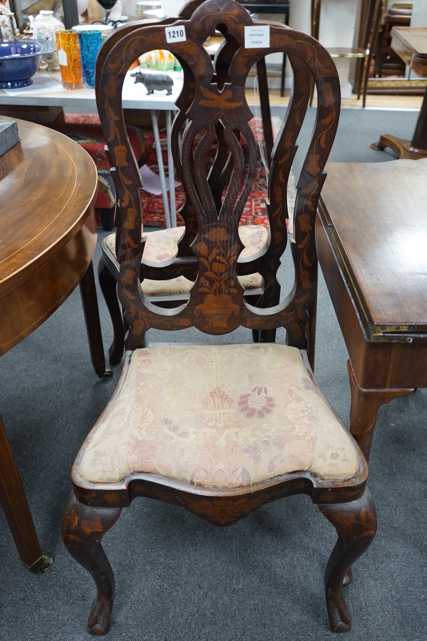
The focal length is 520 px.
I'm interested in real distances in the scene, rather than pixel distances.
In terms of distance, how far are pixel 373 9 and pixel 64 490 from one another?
4724mm

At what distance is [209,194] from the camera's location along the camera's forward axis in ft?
3.38

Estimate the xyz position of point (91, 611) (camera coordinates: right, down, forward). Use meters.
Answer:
(-0.27, 0.64, 1.13)

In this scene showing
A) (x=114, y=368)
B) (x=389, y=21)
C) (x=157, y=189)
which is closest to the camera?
(x=114, y=368)

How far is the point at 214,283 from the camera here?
1119 mm

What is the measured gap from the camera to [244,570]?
1252mm

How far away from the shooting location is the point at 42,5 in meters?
2.66

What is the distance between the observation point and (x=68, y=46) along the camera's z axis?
7.36 ft

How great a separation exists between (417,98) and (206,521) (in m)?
5.06

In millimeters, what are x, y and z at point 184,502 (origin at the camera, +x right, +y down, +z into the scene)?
(-52, 329, 939)

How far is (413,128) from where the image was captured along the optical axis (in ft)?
13.9

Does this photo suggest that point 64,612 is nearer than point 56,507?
Yes

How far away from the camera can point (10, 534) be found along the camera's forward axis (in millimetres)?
1334

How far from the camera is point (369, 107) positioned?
4.72m

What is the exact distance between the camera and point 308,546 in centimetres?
130

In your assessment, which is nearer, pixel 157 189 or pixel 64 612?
pixel 64 612

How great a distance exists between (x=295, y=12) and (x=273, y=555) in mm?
4950

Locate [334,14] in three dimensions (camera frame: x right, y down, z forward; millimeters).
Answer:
(1071, -2717, 4689)

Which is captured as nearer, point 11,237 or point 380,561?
point 11,237

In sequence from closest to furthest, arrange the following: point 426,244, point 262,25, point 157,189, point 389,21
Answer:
point 262,25
point 426,244
point 157,189
point 389,21

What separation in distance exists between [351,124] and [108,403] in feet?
12.8

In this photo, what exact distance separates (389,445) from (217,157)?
0.98m

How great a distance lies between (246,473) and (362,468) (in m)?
0.22
